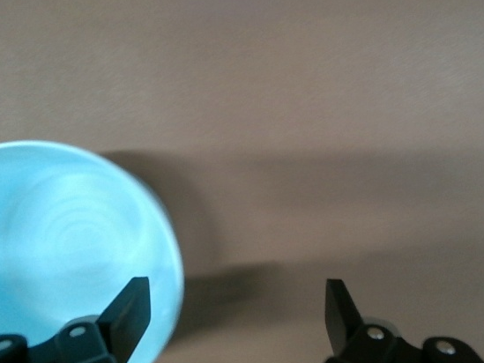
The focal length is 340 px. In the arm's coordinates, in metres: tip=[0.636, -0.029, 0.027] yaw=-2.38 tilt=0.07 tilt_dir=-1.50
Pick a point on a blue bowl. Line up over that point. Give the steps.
Blue bowl: pixel (67, 244)
Spot straight below the gripper: (241, 267)
Error right in the image: about -0.097 m
Error up in the image: about 0.016 m
Image right, in the arm's axes = (cos(yaw), sin(yaw)) = (cos(-2.38), sin(-2.38)) = (-0.724, -0.690)
Image up, in the arm's axes = (-sin(yaw), cos(yaw)) = (0.690, -0.724)
Move = error right * image right + error up * image up = -0.097 * (-0.724, -0.690) + 0.016 * (0.690, -0.724) = (0.081, 0.055) m
New position = tip + move = (0.636, -0.029) + (0.081, 0.055) = (0.717, 0.026) m
Distance to move = sqrt(0.081^2 + 0.055^2) = 0.098 m
Already lined up (within 0.02 m)? 0.098 >= 0.02, so no
